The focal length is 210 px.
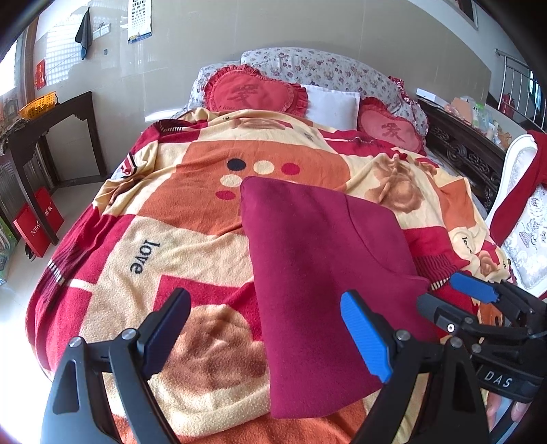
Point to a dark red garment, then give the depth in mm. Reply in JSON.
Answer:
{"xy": [318, 273], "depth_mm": 186}

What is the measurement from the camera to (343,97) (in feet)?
2.489

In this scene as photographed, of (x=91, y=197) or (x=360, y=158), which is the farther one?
(x=91, y=197)

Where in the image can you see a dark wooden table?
(44, 137)

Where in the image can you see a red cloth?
[520, 191]

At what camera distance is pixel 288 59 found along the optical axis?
730mm

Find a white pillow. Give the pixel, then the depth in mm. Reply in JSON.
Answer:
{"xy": [332, 104], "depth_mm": 743}

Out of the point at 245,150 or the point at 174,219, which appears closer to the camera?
the point at 174,219

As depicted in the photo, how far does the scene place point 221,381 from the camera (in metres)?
0.152

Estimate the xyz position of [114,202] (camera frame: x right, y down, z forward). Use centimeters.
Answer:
(-24.3, -5.0, 27.5)

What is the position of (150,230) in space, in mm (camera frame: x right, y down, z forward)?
(-158, -4, 263)

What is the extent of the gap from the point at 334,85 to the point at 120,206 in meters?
1.018

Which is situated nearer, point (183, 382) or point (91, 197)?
point (183, 382)

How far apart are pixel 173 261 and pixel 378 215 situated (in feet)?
0.883

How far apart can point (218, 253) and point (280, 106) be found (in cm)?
69.6

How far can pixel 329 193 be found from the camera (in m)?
0.263

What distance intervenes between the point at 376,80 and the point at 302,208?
107.7 centimetres

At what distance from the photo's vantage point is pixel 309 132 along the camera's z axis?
20.30 inches

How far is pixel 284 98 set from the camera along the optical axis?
70.4cm

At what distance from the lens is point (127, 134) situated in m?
1.204

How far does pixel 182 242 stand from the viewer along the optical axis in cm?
26.5
